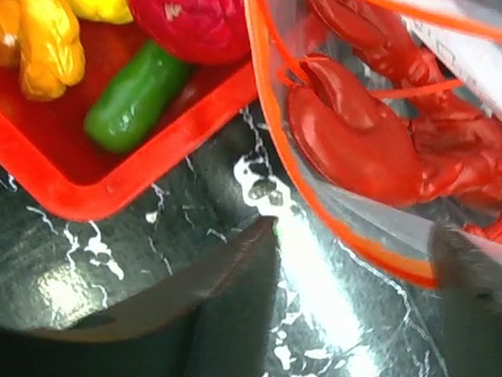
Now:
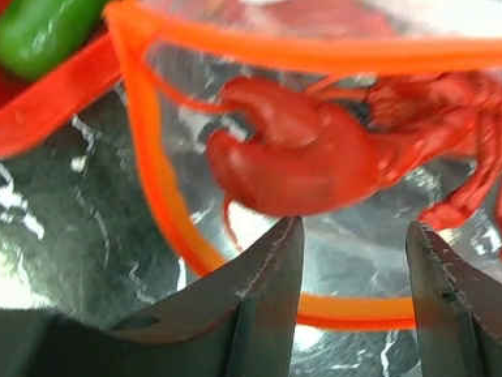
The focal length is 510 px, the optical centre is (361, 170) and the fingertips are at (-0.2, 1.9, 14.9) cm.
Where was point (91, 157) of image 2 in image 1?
[162, 211]
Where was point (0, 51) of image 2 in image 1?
[96, 131]
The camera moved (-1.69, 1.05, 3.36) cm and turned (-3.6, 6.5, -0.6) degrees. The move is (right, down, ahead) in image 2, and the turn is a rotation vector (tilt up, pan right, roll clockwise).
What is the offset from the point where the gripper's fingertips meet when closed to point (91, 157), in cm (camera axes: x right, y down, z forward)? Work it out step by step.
In image 1: (162, 211)
Lens distortion: small
With the camera's turn undone = (162, 211) rotated by (3.6, -6.5, 0.6) degrees = (92, 178)
Shift in y = 178 - 157 = 21 px
Pixels from centre = 178 - 170 = 8 px
Depth = (focal length * move down - pixels from centre * move ahead) / shift = (510 * 1.05 - 8 * 3.36) / 21 = (535.5 - 26.88) / 21 = 508.62 / 21 = 24.2 cm
Right of the camera = (x - centre x) * depth / focal length = (91 - 361) * 24.2 / 510 = -12.8 cm
Down from the camera = (y - centre y) * depth / focal length = (157 - 170) * 24.2 / 510 = -0.6 cm
Offset = (right, down, depth) - fingertips = (-12.8, -0.6, 24.2) - (-0.2, 1.9, 14.9) = (-12.6, -2.5, 9.3) cm
Would the fingertips close on that exact spot? no
